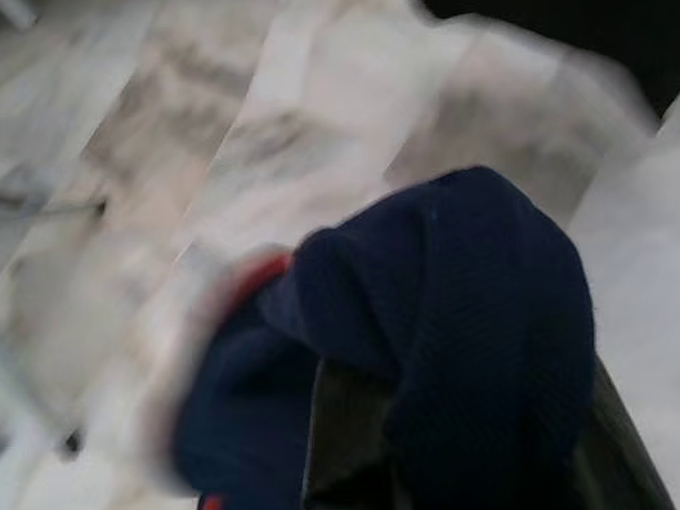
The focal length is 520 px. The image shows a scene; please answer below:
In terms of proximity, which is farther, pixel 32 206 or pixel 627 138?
pixel 32 206

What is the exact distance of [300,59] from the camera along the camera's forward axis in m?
1.05

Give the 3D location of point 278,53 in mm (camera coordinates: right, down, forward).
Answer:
(-124, -411, 1071)

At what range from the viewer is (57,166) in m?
1.09

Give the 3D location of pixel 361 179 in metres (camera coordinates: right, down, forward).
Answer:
(0.037, -0.128, 0.898)

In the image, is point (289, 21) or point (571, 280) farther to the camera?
point (289, 21)

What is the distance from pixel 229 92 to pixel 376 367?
1080mm

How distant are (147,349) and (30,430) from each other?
22.8 centimetres

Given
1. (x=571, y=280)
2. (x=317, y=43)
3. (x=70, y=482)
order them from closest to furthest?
1. (x=571, y=280)
2. (x=70, y=482)
3. (x=317, y=43)

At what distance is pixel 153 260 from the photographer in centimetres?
93.5

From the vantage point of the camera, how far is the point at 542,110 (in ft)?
2.85

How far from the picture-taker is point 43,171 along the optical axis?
1096 millimetres

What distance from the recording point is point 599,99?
2.810ft

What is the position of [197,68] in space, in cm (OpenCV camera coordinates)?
(-29.9, -39.2, 111.1)

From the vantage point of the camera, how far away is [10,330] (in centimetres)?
95.0

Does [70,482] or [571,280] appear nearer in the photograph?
[571,280]

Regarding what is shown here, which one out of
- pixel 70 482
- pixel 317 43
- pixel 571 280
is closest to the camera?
pixel 571 280

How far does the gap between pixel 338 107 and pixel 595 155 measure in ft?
1.49

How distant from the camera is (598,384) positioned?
0.200ft

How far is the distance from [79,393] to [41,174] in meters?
0.49

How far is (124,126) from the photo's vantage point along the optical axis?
1.09 meters

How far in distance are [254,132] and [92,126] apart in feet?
1.24
